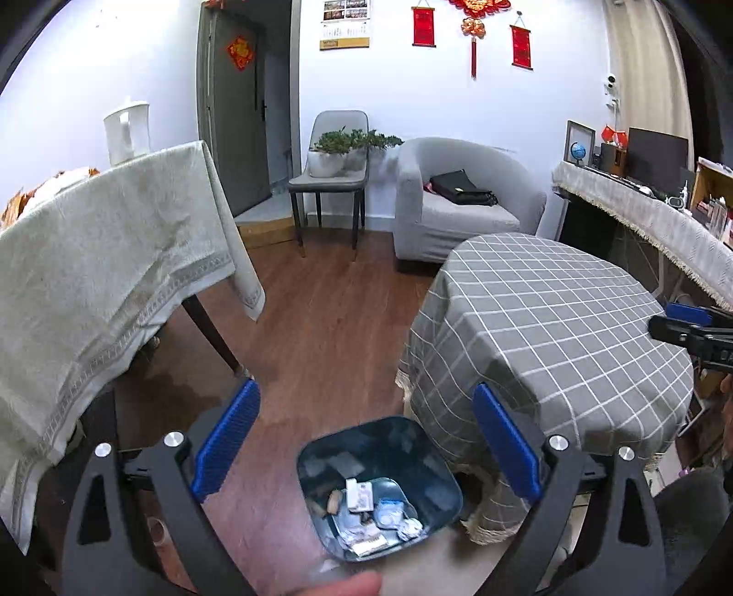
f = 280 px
(1) As seen in the photo, which lies farther from the camera: the spot at (205, 315) or the spot at (376, 312)? Tell me briefly.
Solution: Probably the spot at (376, 312).
(2) closer to camera: the spot at (278, 84) or the spot at (579, 138)? Tell me briefly.
Solution: The spot at (579, 138), I think.
(3) Range to the spot at (603, 242), in feet? Roughly is fine. Tell me briefly.
Solution: 4 ft from the camera.
